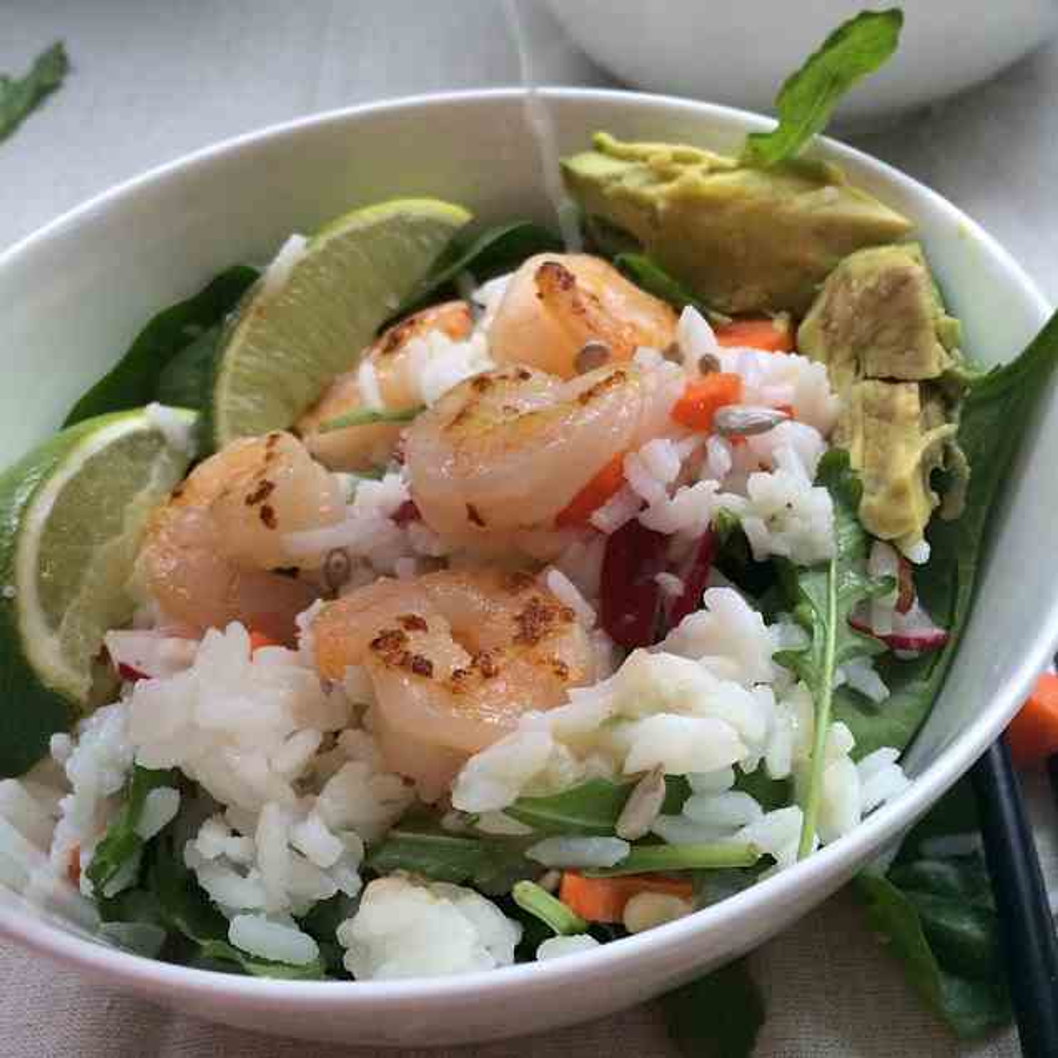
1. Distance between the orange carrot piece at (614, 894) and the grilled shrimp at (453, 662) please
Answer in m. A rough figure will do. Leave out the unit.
0.04
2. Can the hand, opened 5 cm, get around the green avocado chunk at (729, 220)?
yes
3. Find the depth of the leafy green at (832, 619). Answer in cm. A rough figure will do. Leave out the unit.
31
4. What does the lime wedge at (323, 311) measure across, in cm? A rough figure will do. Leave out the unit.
2
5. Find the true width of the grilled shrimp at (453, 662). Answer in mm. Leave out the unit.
39
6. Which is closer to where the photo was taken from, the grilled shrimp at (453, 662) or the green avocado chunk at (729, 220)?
grilled shrimp
